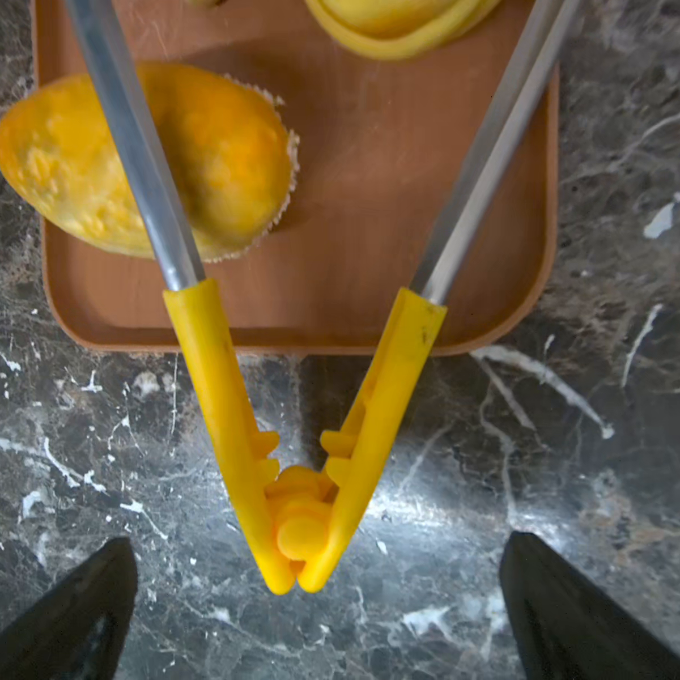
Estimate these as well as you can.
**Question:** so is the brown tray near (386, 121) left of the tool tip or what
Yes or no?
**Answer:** No.

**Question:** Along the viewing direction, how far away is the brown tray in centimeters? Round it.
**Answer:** 15 cm.

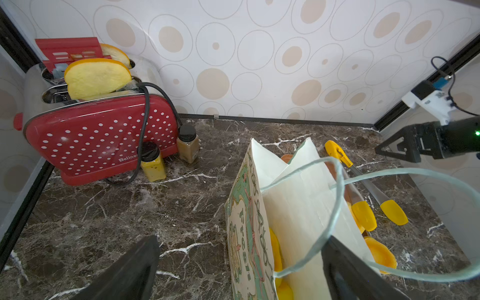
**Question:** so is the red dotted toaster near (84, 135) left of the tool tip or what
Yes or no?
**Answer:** Yes.

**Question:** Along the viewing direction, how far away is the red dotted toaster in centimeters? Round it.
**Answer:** 31 cm.

